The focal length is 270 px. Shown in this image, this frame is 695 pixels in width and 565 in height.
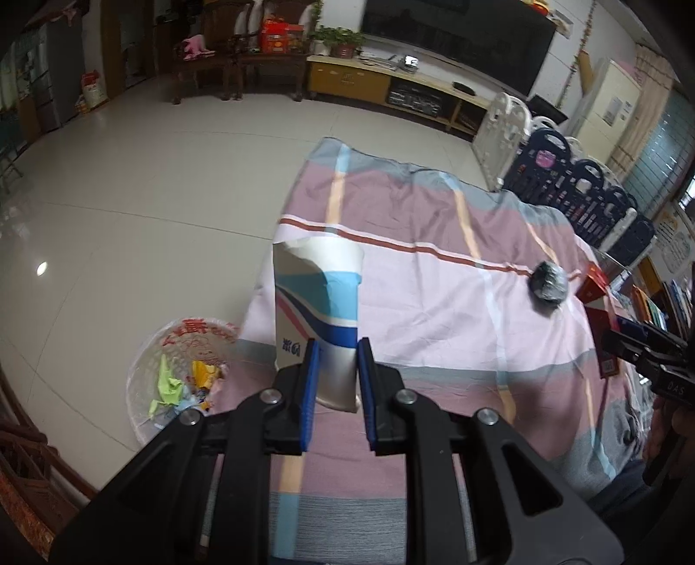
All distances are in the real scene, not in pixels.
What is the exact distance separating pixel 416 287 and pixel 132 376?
48.1cm

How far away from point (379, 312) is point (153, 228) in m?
1.035

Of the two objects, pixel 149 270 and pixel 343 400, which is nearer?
pixel 343 400

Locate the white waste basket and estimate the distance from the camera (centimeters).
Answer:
[182,365], 46.0 centimeters

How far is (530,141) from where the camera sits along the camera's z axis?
103.8cm

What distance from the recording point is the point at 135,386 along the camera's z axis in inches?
13.63

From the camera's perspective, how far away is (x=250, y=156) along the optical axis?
1242 millimetres

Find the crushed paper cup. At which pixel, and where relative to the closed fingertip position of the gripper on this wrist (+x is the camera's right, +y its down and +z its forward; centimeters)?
(319, 321), offset (-0.7, -1.6, -1.5)

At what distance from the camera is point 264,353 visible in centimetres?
21.8

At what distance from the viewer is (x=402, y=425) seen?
0.067 metres

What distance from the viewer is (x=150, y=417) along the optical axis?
1.121 ft

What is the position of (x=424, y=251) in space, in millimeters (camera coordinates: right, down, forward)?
(109, -35, 321)

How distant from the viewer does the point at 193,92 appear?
1.861 meters

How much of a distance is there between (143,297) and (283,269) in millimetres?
853

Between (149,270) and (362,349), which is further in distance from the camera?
(149,270)

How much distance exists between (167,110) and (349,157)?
228.0 cm

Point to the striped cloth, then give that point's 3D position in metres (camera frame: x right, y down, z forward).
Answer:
(434,270), at (0.117, -0.012, 0.306)

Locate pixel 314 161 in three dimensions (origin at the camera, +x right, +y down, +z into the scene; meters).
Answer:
(-0.036, -0.187, 0.394)

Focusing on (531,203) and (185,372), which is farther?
(531,203)

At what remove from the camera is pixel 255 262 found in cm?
86.6
